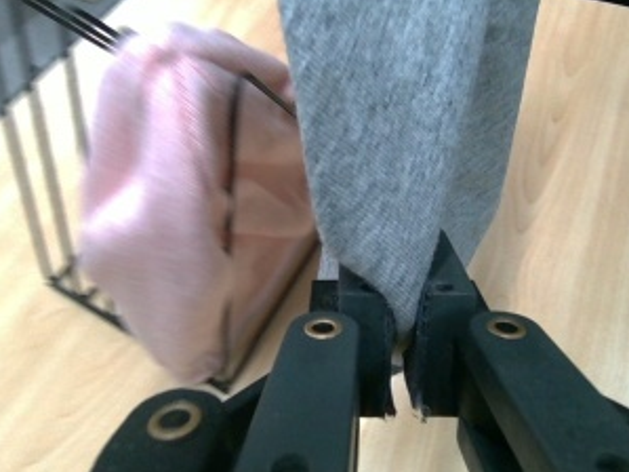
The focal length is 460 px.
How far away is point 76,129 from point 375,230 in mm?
416

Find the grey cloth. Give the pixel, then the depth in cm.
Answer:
(411, 112), 7.2 cm

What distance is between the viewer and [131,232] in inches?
6.92

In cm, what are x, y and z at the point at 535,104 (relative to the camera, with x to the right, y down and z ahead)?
(18.9, -11.3, 37.7)

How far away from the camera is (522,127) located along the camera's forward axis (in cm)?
36.7

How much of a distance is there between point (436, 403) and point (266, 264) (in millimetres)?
214

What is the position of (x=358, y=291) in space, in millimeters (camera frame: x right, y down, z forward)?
(8, 10, 82)

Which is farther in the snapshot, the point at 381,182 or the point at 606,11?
the point at 606,11

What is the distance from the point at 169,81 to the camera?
15.7cm

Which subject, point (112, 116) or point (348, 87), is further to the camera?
point (112, 116)

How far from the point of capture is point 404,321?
3.29 inches

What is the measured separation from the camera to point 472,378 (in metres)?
0.073

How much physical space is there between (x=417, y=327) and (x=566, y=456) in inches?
1.46

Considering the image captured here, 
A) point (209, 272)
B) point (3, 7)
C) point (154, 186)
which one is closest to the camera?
point (154, 186)

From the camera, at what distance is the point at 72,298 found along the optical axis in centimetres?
33.6

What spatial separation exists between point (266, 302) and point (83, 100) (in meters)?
0.276

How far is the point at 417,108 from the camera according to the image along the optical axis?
2.84 inches

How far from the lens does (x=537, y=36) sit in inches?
16.41
